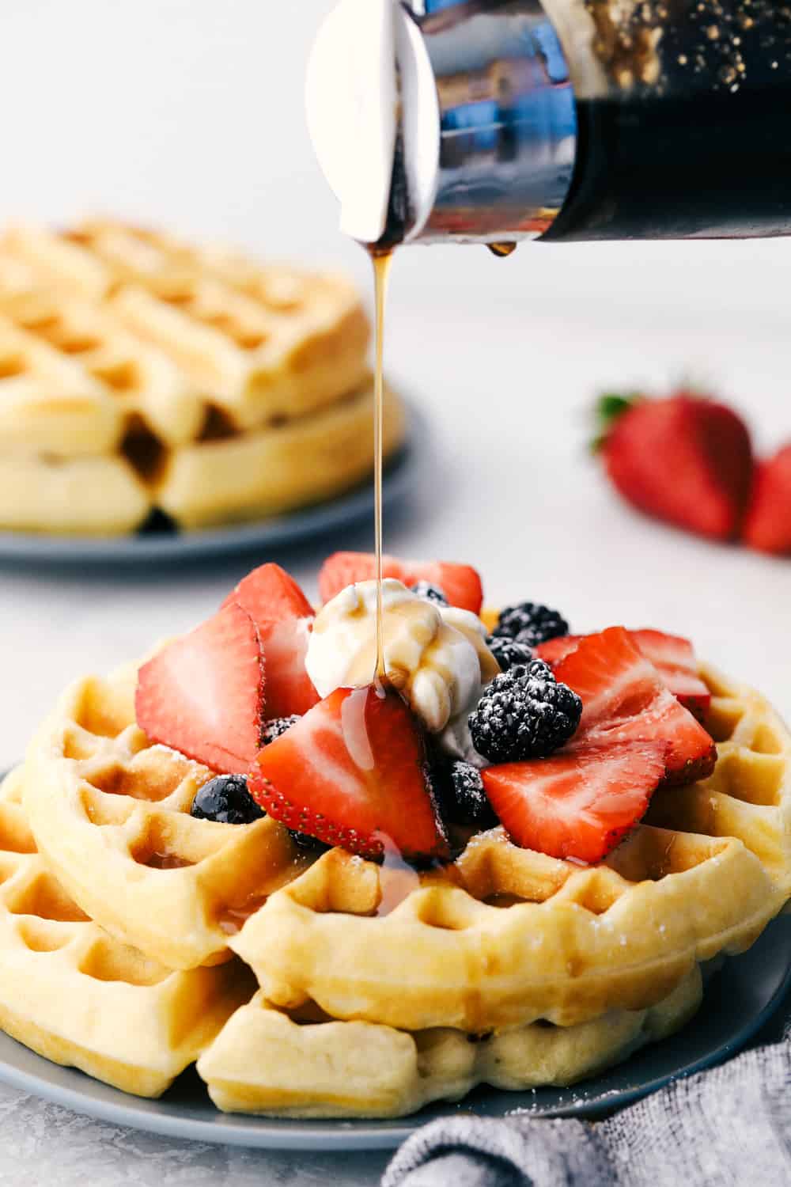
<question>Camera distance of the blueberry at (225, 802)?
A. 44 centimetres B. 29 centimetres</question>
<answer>A. 44 centimetres</answer>
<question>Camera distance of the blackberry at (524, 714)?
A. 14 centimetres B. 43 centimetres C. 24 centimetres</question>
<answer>B. 43 centimetres</answer>
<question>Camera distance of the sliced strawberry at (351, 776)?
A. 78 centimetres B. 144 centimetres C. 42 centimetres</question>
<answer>C. 42 centimetres</answer>
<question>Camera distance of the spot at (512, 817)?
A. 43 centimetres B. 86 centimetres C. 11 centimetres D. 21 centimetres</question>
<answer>A. 43 centimetres</answer>
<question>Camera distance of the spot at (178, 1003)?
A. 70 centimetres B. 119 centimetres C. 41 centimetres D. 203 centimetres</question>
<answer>C. 41 centimetres</answer>
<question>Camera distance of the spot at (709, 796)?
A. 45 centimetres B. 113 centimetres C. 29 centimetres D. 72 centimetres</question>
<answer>A. 45 centimetres</answer>
